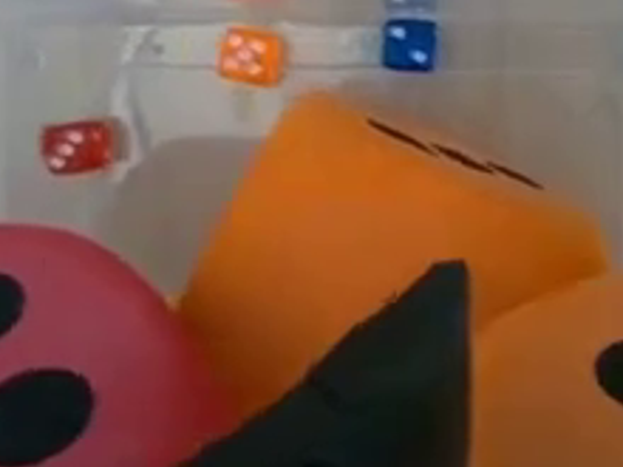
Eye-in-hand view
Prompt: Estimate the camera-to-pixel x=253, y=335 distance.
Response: 178 millimetres

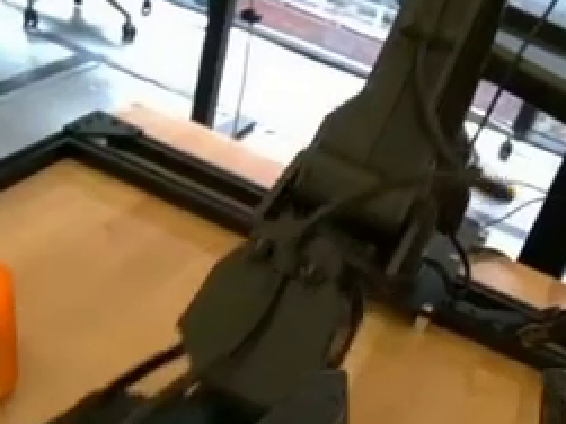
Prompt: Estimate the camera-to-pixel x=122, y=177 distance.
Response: 820 millimetres

